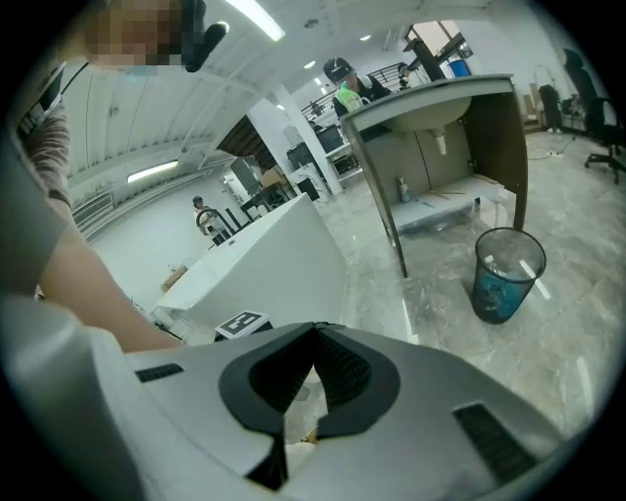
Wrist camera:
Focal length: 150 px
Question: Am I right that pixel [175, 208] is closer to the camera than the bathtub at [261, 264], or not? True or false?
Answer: False.

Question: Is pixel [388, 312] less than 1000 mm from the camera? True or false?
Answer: True.

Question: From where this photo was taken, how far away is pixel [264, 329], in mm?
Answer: 188 mm.

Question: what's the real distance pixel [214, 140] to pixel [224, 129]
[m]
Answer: 0.404 m.

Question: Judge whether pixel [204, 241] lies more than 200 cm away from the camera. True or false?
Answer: True.

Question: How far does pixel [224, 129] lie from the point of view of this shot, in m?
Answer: 2.683 m.

